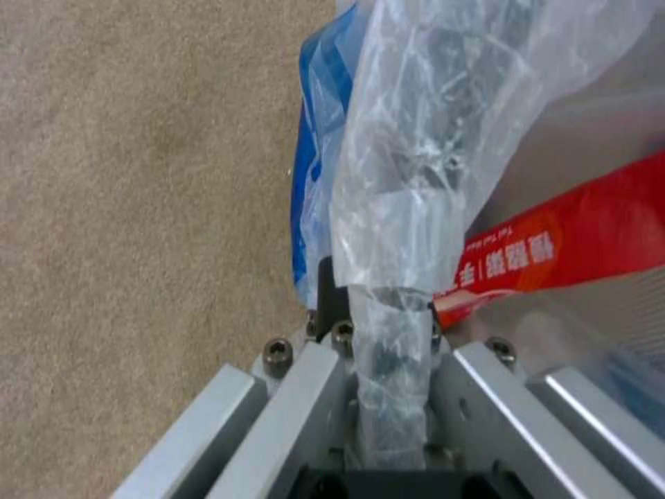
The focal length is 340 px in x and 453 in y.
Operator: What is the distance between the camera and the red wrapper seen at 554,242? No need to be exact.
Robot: Estimated at 21cm.
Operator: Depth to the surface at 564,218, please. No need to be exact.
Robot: Approximately 20cm.
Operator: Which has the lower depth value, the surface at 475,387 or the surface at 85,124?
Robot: The surface at 475,387 is closest.
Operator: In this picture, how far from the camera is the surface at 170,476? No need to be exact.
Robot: Estimated at 6cm.
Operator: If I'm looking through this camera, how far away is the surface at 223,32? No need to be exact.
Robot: Roughly 42cm.
